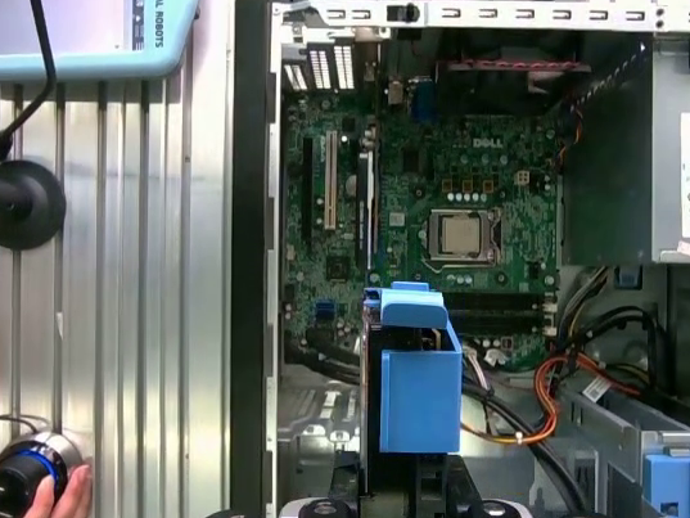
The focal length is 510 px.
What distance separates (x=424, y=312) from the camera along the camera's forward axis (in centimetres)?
12.6

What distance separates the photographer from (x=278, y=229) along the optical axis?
0.309 metres

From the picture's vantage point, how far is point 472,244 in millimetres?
444

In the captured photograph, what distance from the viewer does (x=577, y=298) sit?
439 millimetres

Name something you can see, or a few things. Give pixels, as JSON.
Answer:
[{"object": "orange cables", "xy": [544, 400]}]

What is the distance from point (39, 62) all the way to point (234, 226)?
0.295 m

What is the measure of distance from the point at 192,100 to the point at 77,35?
0.356ft

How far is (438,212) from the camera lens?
449 mm

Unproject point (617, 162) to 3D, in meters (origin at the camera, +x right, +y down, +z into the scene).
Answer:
(0.195, -0.069, 0.353)

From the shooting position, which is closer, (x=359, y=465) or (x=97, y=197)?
(x=359, y=465)

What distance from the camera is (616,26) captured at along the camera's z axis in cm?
29.5

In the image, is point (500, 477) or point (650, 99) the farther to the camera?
point (500, 477)

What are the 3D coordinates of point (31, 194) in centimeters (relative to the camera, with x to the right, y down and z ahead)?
(-28.6, -5.8, 47.6)

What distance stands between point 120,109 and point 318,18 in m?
0.262

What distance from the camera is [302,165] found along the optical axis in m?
0.456

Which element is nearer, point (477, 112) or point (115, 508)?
point (477, 112)

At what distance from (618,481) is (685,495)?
43mm

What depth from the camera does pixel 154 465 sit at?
18.75 inches
